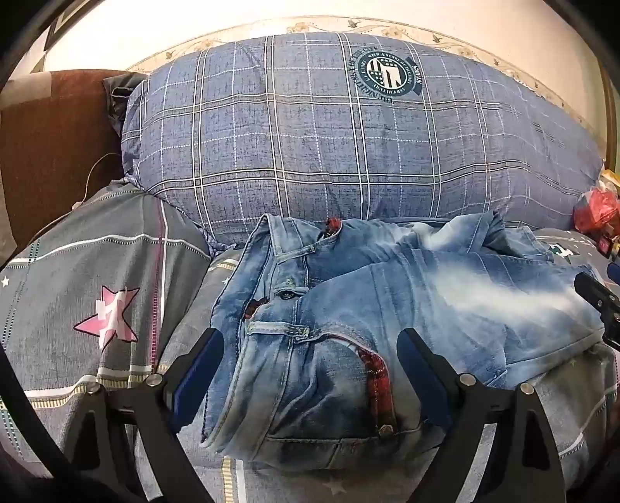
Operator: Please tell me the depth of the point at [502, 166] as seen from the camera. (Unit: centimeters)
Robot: From where the picture was taken, the point at [502, 166] is about 37.5 cm away.
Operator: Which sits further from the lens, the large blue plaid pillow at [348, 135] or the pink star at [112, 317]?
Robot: Of the pink star at [112, 317] and the large blue plaid pillow at [348, 135], the one sitting further away is the large blue plaid pillow.
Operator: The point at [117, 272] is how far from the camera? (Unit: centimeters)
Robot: From where the picture was taken, the point at [117, 272] is about 21.7 cm away.
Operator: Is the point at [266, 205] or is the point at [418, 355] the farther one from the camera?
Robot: When the point at [266, 205] and the point at [418, 355] are compared by camera distance, the farther is the point at [266, 205].
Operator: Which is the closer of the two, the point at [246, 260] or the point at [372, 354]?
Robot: Weighing the point at [246, 260] against the point at [372, 354] for camera distance, the nearer is the point at [372, 354].
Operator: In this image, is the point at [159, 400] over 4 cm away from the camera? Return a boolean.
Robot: True
